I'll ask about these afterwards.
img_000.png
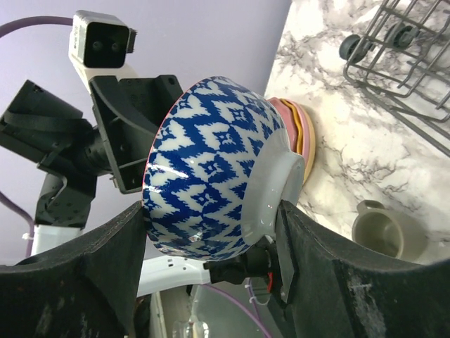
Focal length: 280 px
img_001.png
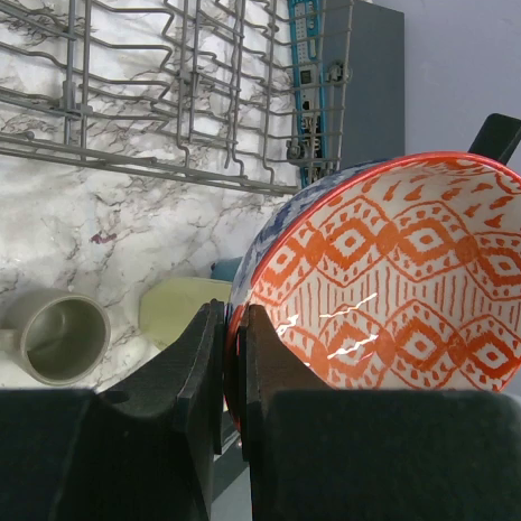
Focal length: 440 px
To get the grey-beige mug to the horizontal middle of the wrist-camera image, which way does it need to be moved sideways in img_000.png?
left
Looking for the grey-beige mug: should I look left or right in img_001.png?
left
